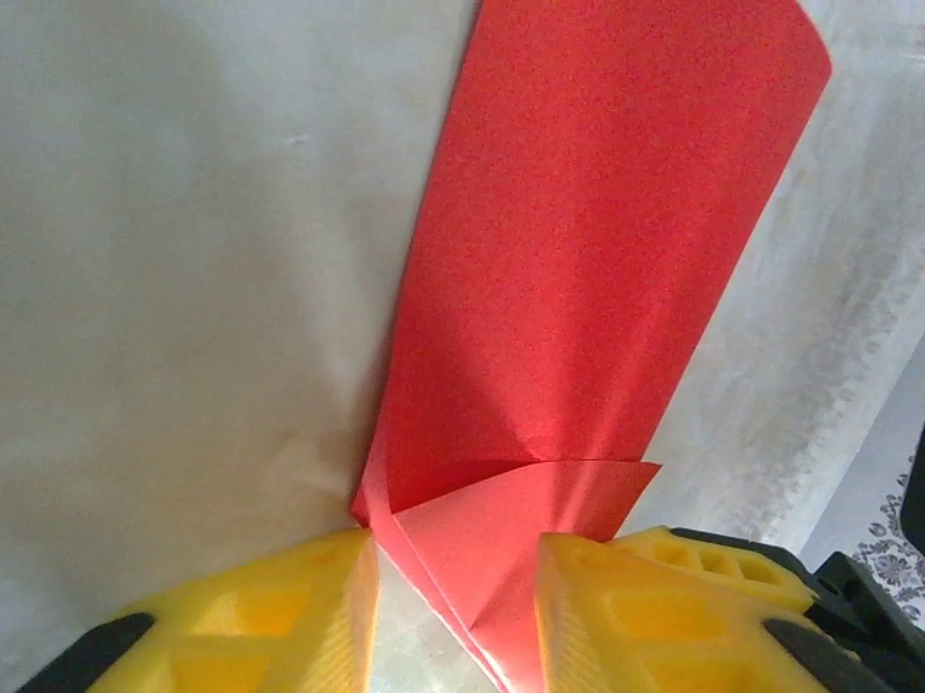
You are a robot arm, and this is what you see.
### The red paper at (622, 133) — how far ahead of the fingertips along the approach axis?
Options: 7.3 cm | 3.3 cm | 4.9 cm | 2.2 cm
3.3 cm

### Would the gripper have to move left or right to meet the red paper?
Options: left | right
right

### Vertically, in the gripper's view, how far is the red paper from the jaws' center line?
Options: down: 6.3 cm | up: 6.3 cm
up: 6.3 cm

